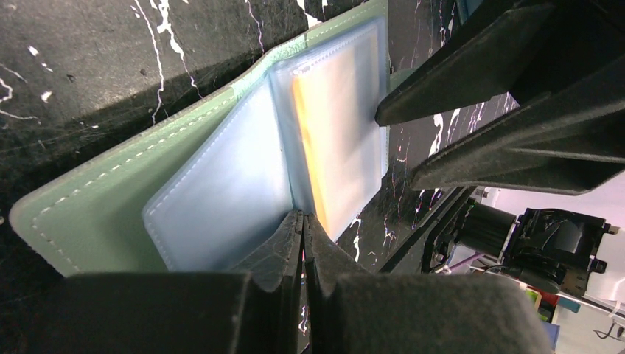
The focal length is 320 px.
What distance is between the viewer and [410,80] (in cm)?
14.1

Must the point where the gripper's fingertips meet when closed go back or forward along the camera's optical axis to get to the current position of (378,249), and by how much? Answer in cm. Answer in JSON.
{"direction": "forward", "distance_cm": 10.4}

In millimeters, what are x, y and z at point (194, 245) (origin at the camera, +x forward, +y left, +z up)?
(104, 37, -21)

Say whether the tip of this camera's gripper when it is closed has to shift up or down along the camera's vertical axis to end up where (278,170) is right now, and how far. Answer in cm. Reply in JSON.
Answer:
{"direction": "up", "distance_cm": 2.1}

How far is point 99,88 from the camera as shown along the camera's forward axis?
0.250 ft

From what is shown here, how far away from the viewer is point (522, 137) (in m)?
0.112

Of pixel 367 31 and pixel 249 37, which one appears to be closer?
pixel 249 37

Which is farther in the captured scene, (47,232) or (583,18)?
(583,18)

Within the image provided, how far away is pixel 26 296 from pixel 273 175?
0.080m

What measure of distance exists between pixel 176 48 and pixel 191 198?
1.74 inches

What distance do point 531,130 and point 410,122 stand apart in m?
0.116

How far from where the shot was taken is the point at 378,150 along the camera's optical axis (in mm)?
172

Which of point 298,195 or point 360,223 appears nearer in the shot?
point 298,195

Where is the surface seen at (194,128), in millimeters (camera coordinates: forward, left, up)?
(96, 34, 15)

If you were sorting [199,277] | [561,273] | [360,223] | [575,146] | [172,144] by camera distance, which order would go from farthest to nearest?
1. [561,273]
2. [360,223]
3. [575,146]
4. [172,144]
5. [199,277]

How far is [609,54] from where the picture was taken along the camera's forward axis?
12.3 cm

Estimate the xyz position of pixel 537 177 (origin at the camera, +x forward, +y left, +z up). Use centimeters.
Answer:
(13.9, -10.2, 0.1)

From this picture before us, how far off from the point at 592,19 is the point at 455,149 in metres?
0.076

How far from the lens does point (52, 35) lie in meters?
0.067

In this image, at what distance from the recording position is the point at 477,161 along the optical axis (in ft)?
0.405

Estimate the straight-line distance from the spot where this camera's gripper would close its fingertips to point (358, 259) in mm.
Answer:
98

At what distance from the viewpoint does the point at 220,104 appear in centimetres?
10.0

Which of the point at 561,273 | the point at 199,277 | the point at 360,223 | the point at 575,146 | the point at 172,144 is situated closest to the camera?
the point at 199,277

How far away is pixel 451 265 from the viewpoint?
0.458 metres

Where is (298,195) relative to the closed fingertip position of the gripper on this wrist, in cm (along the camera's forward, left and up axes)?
(-1.1, 0.1, 1.1)

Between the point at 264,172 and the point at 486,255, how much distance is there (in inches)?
15.47

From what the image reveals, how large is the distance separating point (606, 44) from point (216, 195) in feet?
0.521
